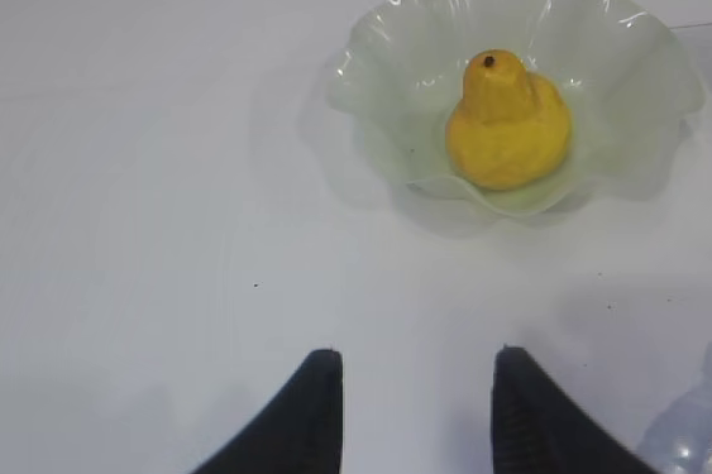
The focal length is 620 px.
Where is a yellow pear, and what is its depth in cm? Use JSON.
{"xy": [509, 124], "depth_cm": 34.6}
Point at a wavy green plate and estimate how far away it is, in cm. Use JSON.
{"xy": [634, 60], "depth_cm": 40.7}
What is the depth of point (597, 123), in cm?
42.1
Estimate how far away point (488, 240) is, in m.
0.370
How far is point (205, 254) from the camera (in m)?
0.371
